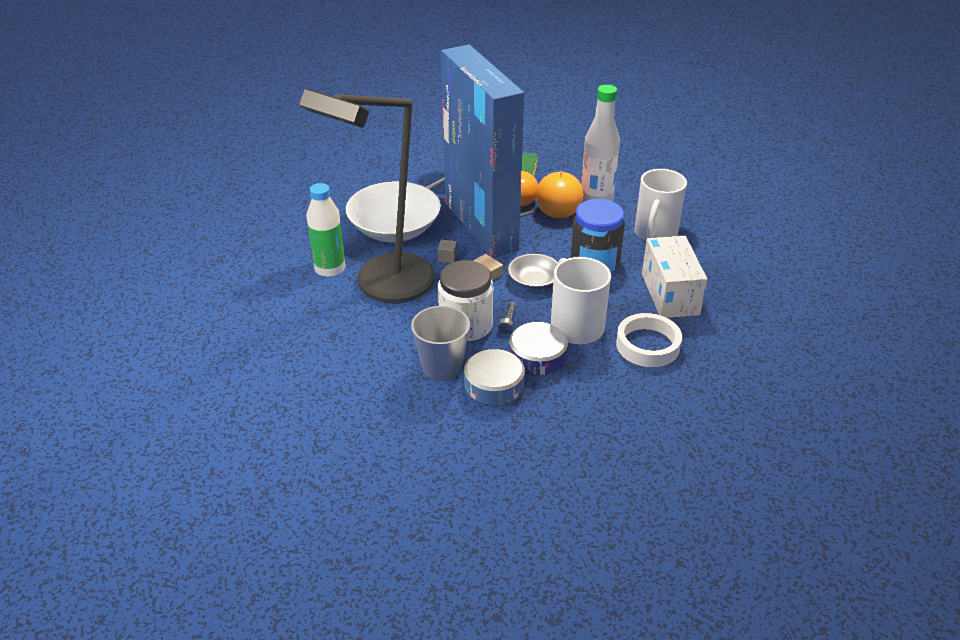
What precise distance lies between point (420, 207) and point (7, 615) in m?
0.905

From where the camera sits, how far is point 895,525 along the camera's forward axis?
43.78 inches

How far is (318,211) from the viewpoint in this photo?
1418mm

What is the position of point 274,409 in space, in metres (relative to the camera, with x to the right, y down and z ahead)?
(-0.286, 0.124, 1.261)

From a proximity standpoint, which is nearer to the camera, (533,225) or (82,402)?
(82,402)

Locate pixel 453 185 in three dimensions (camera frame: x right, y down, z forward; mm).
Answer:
(-47, -237, 1596)

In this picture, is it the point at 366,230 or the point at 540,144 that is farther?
the point at 540,144

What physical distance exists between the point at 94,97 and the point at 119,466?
1108 mm

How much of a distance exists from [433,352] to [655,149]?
0.788 meters

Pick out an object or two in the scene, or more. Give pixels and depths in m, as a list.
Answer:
- mug [660, 205]: 1.514 m
- box [482, 148]: 1.431 m

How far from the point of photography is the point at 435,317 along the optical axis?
131.1 centimetres

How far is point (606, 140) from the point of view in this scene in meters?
1.534

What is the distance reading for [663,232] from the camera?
1.548 meters

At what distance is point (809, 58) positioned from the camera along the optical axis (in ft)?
6.991

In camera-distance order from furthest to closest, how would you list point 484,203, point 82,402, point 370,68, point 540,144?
point 370,68, point 540,144, point 484,203, point 82,402

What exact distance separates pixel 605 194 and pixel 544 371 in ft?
1.436

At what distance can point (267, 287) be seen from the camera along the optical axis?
147.0 cm

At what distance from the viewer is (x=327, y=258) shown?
4.819 feet
